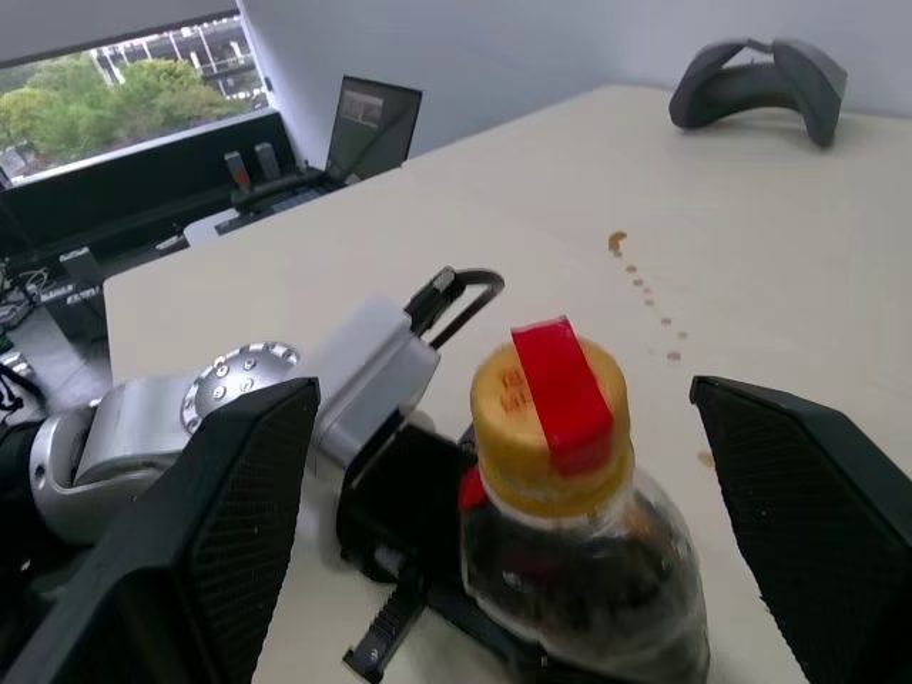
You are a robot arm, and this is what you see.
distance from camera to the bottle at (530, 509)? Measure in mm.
112 mm
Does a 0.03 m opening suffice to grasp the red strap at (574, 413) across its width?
yes
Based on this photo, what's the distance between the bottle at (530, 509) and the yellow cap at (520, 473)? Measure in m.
0.012 m
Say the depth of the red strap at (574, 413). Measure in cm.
10.2 cm
